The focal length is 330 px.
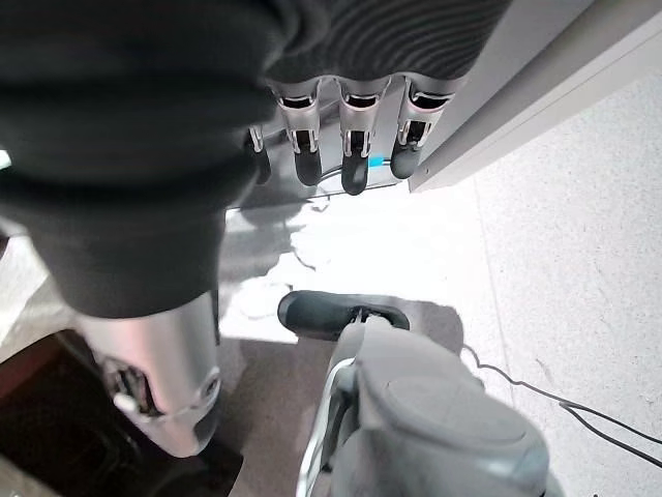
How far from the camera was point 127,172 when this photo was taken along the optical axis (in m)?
0.049

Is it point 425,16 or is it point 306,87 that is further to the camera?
point 306,87

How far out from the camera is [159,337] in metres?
0.072

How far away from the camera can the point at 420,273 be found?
539 mm

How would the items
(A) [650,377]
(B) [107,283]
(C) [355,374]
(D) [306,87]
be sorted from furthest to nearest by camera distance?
(A) [650,377]
(C) [355,374]
(D) [306,87]
(B) [107,283]

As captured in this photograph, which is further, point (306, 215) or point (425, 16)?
point (306, 215)

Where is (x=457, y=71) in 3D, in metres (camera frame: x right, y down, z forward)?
(0.036, -0.049, 0.083)

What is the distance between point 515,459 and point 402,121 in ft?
0.541

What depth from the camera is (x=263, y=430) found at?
545 millimetres

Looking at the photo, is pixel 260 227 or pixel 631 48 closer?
pixel 631 48

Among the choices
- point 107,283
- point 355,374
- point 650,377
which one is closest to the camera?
point 107,283

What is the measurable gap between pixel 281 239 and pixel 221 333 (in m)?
0.192

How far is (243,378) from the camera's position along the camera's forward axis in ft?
1.809

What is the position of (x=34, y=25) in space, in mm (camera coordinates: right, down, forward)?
(-31, -26, 35)

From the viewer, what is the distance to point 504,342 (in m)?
0.529

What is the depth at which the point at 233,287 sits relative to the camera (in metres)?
0.562

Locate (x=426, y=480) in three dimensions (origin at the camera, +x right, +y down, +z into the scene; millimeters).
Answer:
(49, 95, 144)

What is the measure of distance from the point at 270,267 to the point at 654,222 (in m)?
0.612

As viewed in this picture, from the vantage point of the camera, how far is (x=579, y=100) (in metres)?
0.203

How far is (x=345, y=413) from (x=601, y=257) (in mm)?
538

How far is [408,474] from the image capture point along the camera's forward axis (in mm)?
147

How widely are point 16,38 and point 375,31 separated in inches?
2.24

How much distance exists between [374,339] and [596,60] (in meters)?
0.249
